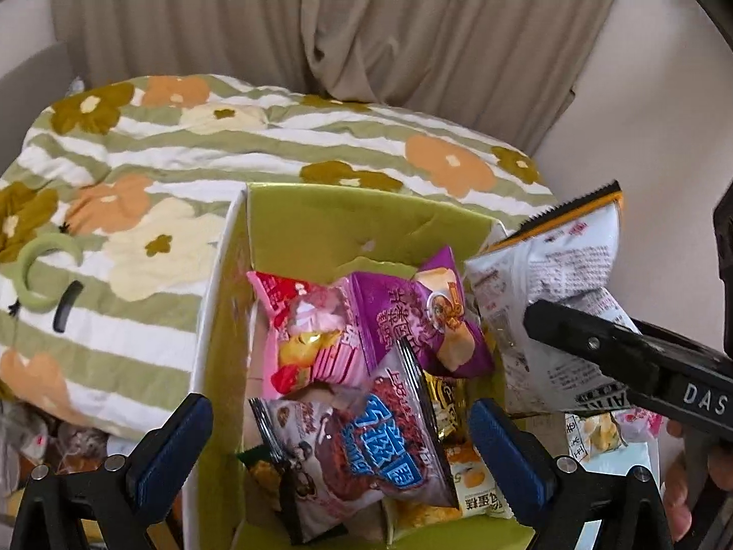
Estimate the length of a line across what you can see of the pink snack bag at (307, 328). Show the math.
True size ≈ 7.4 cm
Edges: (267, 334), (356, 322)
Size in pixels = sqrt((356 - 267)^2 + (334 - 322)^2) = 90 px
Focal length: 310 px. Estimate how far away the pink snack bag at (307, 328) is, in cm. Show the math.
Depth = focal length * true size / size in pixels = 310 * 7.4 / 90 = 25.5 cm
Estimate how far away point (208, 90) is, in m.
0.81
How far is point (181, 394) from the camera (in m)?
0.45
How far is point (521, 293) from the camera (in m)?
0.14
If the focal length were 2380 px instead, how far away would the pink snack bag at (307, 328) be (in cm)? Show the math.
Depth = focal length * true size / size in pixels = 2380 * 7.4 / 90 = 195.7 cm
